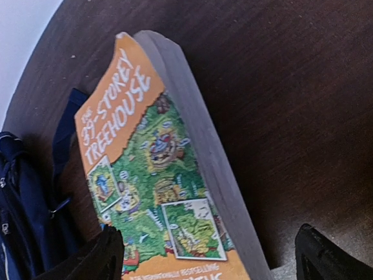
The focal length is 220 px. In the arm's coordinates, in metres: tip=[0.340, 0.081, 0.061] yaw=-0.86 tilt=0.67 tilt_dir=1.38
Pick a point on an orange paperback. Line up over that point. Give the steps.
Orange paperback: at (150, 164)
Spot straight below the gripper: (221, 229)
Error right in the picture ≈ -0.052 m
Error up in the picture ≈ 0.033 m
Picture right, in the arm's axes = (cos(yaw), sin(yaw)) = (cos(-0.86), sin(-0.86)) = (0.652, -0.758)
Picture up, in the arm's axes = (-sin(yaw), cos(yaw)) = (0.758, 0.652)
Move = error right × picture right + error up × picture up = -0.052 × (0.652, -0.758) + 0.033 × (0.758, 0.652) = (-0.009, 0.061) m
Target = tip + move = (0.340, 0.081) + (-0.009, 0.061) = (0.331, 0.142) m
Length of the move = √((-0.009)² + 0.061²) = 0.062 m
Lined up already (within 0.02 m)? 0.062 ≥ 0.02, so no
